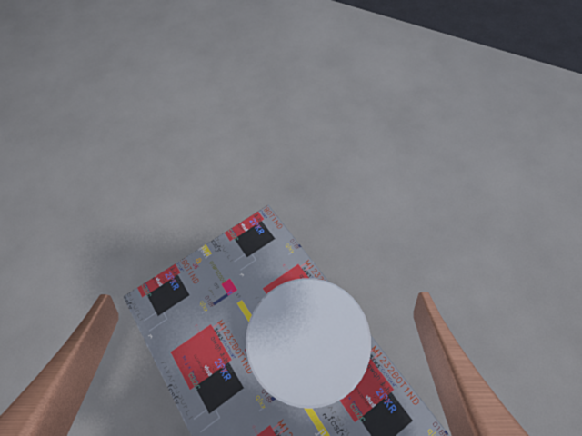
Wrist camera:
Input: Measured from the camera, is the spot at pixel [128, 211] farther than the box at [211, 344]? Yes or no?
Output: yes
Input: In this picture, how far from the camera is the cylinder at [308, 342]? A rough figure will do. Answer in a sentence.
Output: The depth is 128 mm.
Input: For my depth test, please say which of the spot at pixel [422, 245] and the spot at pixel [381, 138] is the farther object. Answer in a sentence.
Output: That would be the spot at pixel [381, 138].
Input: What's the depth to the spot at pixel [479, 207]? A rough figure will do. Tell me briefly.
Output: Maybe 276 mm.
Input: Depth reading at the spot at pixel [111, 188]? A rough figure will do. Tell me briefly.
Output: Roughly 303 mm from the viewpoint.
